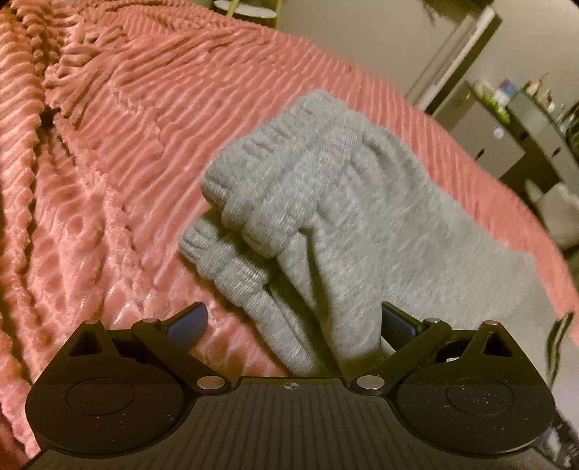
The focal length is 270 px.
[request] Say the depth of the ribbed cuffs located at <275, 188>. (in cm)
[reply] 11.7 cm
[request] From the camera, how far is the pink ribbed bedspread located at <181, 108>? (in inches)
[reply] 8.0 in
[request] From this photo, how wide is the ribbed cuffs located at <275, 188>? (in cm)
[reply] 4.5 cm
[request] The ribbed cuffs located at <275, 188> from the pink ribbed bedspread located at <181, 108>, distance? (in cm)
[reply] 15.5 cm
